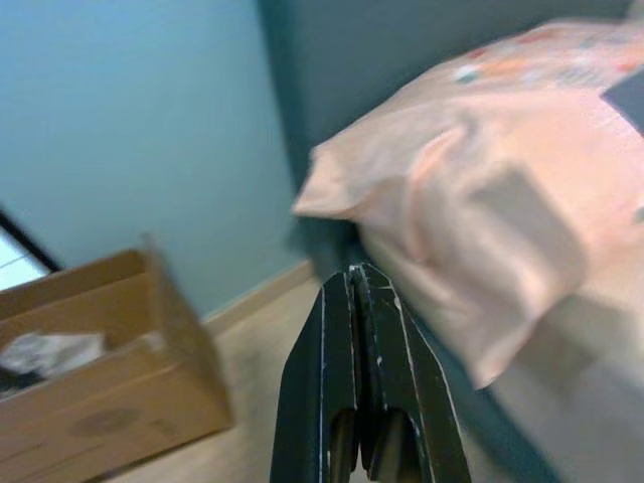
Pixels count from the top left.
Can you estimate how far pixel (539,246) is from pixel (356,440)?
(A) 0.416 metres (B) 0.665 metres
(A)

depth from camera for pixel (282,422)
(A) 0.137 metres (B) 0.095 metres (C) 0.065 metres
(C)

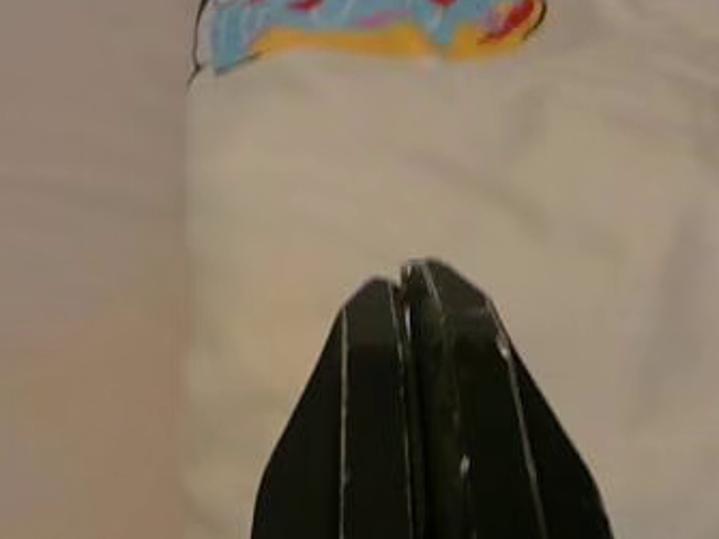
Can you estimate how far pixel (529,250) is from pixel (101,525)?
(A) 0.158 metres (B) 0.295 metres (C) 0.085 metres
(A)

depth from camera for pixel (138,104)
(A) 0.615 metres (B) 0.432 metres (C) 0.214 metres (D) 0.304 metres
(B)

